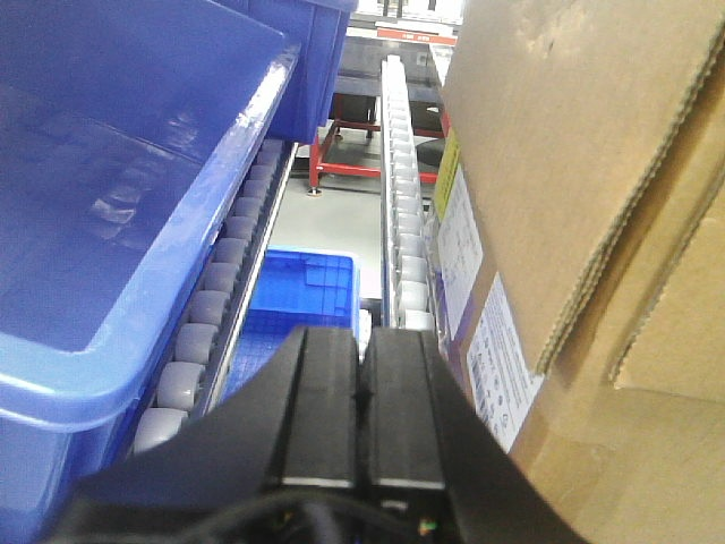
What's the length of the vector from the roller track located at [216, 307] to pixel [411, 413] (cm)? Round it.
I get 34 cm.
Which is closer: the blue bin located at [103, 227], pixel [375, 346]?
Pixel [375, 346].
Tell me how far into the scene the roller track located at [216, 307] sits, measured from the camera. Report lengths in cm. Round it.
41 cm or so.
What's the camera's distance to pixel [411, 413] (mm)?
The camera is 87 mm from pixel [411, 413].
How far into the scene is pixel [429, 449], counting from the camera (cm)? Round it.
Somewhere near 8 cm.
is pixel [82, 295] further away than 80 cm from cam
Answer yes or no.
No
